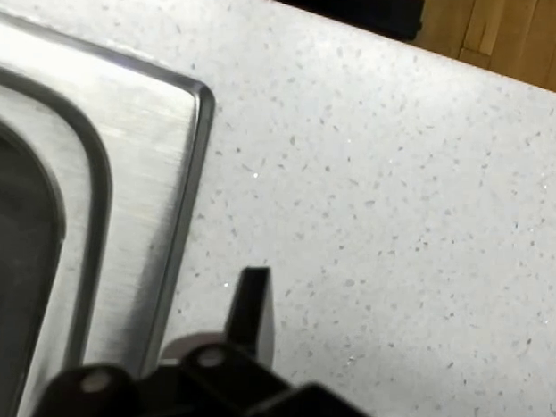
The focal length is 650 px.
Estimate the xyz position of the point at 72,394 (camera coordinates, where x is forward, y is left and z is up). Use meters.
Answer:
(0.106, 0.033, -0.030)

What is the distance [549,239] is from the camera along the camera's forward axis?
0.310 m

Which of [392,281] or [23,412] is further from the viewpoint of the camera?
[392,281]

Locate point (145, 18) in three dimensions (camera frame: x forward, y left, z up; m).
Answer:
(0.288, 0.056, 0.082)

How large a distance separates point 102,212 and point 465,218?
164mm

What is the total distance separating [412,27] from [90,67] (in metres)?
0.885

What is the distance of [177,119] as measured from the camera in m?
0.285

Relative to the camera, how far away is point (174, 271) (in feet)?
0.940

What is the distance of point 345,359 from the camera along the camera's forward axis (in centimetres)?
30.1

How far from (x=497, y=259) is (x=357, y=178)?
7.9cm

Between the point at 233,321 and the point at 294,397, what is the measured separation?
0.119 ft

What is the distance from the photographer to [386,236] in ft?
0.993

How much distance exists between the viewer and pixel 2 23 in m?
0.278

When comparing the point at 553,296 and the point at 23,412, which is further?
the point at 553,296

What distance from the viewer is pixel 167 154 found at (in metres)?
0.285

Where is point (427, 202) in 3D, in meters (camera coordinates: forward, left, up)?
(0.304, -0.071, 0.003)

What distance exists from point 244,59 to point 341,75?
0.044 m

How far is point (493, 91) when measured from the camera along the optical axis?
305 mm

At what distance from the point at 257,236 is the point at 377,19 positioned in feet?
2.822

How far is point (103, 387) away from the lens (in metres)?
0.108
